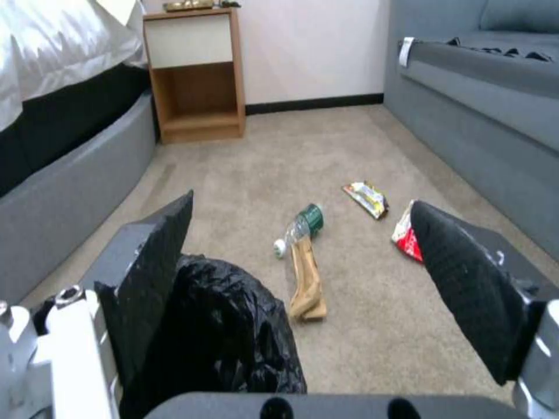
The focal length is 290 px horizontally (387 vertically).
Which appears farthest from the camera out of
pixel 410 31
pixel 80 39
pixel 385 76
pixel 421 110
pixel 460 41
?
pixel 385 76

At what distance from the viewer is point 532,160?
0.69m

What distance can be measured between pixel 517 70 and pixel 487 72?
0.10 m

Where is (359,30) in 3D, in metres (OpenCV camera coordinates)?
(0.445, -0.738, 1.573)

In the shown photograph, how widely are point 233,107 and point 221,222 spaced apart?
2.680ft

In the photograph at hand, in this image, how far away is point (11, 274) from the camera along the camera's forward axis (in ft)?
2.09

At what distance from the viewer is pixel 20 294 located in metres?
0.66

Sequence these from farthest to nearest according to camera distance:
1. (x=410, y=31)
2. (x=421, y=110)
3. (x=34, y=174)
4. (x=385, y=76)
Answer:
(x=385, y=76) → (x=410, y=31) → (x=421, y=110) → (x=34, y=174)

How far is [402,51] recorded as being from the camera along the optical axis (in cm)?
130.3

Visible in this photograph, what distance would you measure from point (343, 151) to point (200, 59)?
710 millimetres

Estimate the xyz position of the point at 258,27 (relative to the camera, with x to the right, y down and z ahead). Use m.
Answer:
(-0.116, -0.738, 1.550)

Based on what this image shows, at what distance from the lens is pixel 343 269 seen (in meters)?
0.70

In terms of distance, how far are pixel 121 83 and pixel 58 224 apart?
0.61 m

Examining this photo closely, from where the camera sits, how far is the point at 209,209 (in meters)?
0.94

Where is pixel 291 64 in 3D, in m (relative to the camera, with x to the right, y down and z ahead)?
(0.068, -0.610, 1.618)

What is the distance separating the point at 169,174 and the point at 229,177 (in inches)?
10.18

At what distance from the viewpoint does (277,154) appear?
1.24 meters

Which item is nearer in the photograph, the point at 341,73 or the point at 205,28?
the point at 205,28

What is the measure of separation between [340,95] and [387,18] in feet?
1.27

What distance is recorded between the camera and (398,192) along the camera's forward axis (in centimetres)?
94.5

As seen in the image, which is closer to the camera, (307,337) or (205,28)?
(307,337)

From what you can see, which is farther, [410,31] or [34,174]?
[410,31]

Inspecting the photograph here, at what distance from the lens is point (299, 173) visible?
109.6cm
